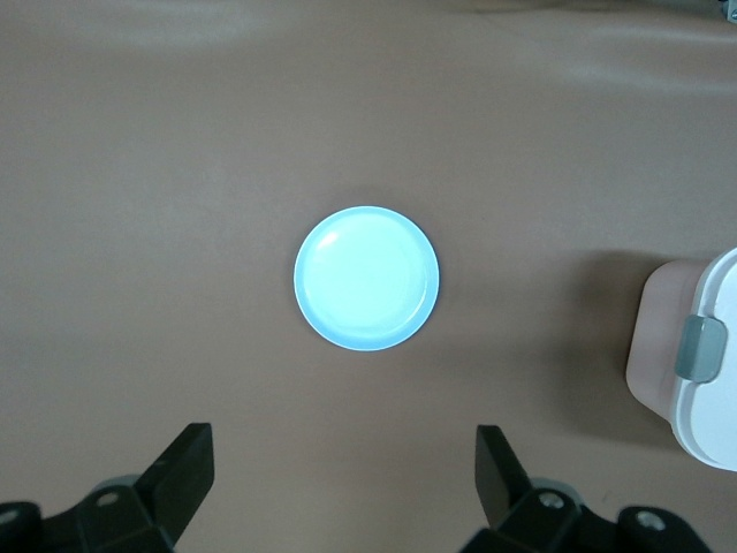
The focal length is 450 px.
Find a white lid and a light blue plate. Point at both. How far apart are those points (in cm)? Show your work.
White lid: at (705, 402), depth ≈ 44.6 cm
Light blue plate: at (366, 275), depth ≈ 58.4 cm
Difference in the image plane ≈ 36.6 cm
Depth difference = 58.4 − 44.6 = 13.8 cm
Total distance = √(difference in the image plane² + depth difference²) = √(36.6² + 13.8²) = 39.1 cm
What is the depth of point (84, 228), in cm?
58.3
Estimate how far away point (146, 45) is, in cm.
56.7
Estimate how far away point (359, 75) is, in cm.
57.2
